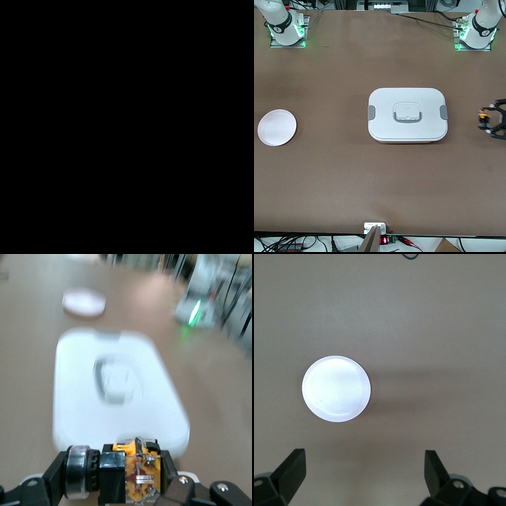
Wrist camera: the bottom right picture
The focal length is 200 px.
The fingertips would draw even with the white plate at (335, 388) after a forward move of 16 inches.
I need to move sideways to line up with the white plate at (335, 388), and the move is 4 inches left.
